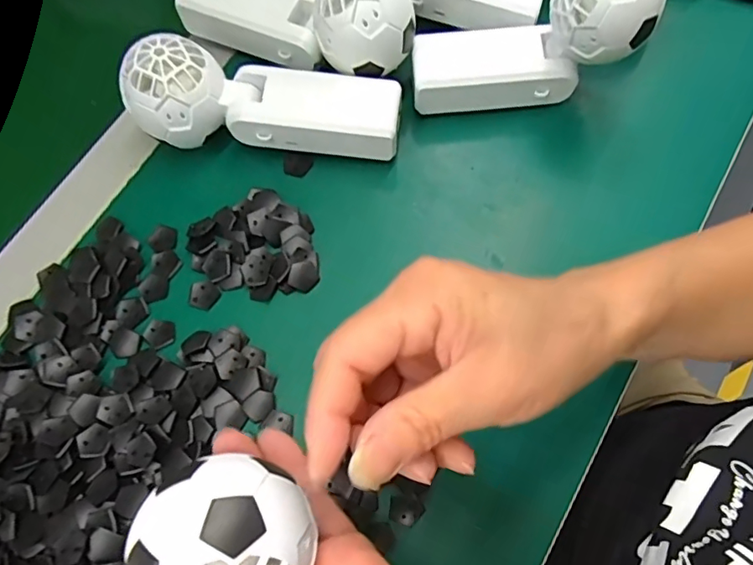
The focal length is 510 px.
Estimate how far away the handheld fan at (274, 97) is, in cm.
32.6
